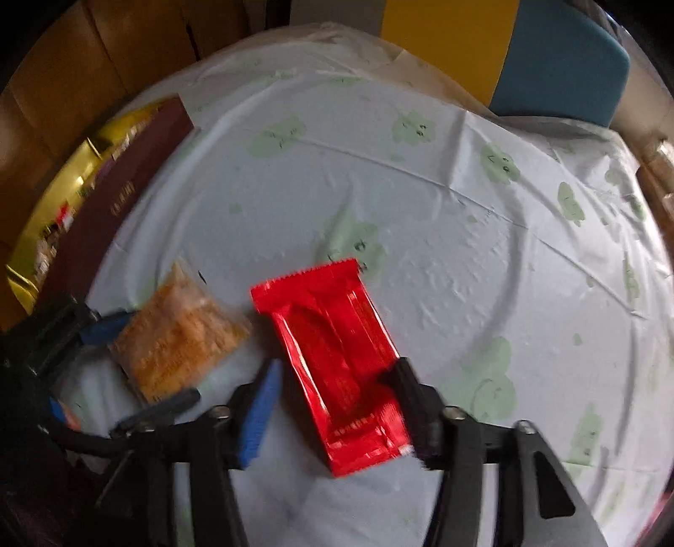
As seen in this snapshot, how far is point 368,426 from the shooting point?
0.114 metres

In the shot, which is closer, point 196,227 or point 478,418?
point 478,418

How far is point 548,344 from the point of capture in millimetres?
138

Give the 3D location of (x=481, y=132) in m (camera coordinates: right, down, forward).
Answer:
(0.166, -0.183, 0.216)

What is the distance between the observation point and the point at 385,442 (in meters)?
0.112

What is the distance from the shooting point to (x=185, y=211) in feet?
0.596

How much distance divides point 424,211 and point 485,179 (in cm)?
8.4

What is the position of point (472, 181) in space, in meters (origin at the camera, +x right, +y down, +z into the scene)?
(0.120, -0.099, 0.189)

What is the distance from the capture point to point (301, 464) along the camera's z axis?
0.118 metres

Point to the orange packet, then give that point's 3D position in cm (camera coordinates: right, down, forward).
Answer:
[181, 337], at (-8.4, 2.4, 12.4)

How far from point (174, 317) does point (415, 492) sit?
0.170 m

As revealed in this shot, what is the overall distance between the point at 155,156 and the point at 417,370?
30.6cm

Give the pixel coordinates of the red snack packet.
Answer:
(333,349)

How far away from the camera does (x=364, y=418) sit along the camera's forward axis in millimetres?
116

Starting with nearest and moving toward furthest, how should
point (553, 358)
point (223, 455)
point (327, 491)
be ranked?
point (223, 455)
point (327, 491)
point (553, 358)

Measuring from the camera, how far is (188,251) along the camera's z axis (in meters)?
0.168

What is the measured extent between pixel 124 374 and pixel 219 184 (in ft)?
0.556

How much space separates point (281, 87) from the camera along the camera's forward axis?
254 millimetres

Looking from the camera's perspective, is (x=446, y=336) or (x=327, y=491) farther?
(x=446, y=336)
